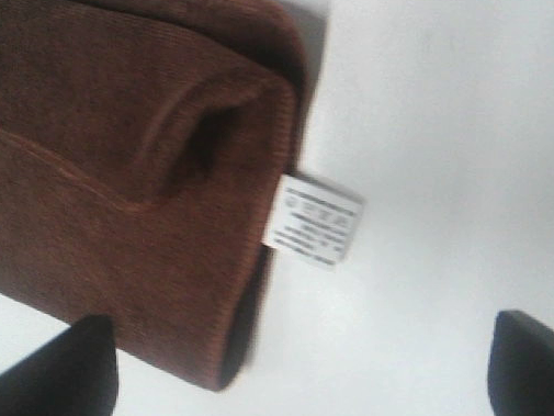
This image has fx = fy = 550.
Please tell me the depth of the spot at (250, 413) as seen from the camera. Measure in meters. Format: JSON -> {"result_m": 0.221}
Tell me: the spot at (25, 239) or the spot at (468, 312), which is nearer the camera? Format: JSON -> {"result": "spot at (468, 312)"}
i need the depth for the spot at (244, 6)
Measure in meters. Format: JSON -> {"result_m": 0.174}
